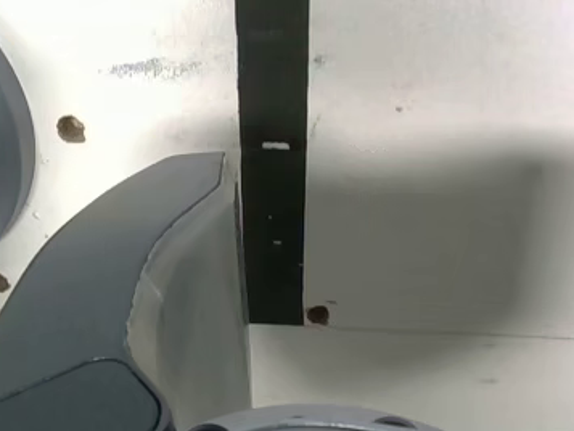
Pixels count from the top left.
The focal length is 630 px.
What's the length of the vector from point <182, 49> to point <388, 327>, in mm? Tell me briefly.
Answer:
approx 117 mm
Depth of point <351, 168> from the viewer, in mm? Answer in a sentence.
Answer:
The camera is 192 mm from point <351, 168>.
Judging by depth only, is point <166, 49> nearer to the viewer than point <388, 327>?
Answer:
Yes
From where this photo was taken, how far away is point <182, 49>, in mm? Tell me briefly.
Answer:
Looks like 175 mm.
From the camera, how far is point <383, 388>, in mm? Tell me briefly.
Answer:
236 mm or so.
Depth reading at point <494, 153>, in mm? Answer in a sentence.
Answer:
The camera is 189 mm from point <494, 153>.
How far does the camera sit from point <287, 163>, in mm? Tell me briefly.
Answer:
About 192 mm.
